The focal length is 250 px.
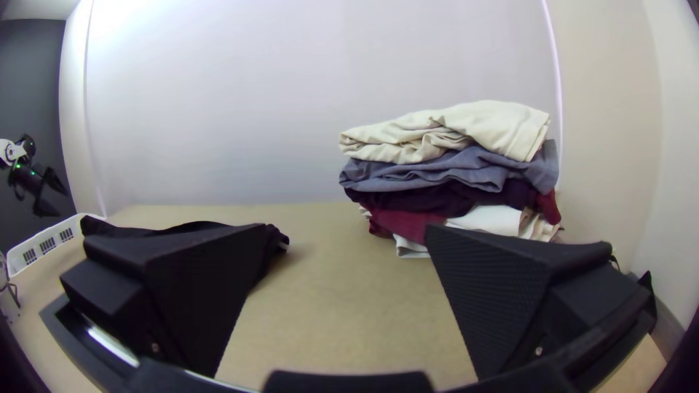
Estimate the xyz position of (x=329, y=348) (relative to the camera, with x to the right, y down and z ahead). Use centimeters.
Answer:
(-1.9, 17.2, 18.9)

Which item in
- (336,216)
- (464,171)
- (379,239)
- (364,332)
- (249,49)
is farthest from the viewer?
(249,49)

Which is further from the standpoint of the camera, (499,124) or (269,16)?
(269,16)

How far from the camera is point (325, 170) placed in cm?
64.9

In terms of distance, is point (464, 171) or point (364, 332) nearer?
point (364, 332)

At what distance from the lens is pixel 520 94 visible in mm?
550

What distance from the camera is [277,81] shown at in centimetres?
60.1

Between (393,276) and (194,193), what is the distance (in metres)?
0.710

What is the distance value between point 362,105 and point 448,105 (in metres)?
0.217

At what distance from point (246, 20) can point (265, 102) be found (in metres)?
0.247

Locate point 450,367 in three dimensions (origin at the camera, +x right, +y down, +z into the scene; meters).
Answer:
(0.084, 0.169, 0.146)

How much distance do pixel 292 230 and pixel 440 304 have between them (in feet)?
1.002

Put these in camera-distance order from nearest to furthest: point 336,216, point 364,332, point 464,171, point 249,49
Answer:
point 364,332
point 464,171
point 336,216
point 249,49

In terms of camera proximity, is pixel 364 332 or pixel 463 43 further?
pixel 463 43

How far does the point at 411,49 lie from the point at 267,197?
553mm

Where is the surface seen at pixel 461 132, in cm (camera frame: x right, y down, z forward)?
(13.4, -4.1, 27.9)

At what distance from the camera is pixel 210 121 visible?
0.642 meters

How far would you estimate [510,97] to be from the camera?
1.822 ft

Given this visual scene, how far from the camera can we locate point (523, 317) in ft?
0.140

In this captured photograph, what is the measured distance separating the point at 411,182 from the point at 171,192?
82.7 centimetres

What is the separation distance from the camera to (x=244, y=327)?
8.47 inches

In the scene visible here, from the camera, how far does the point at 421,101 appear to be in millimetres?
585

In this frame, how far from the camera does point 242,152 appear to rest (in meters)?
0.658
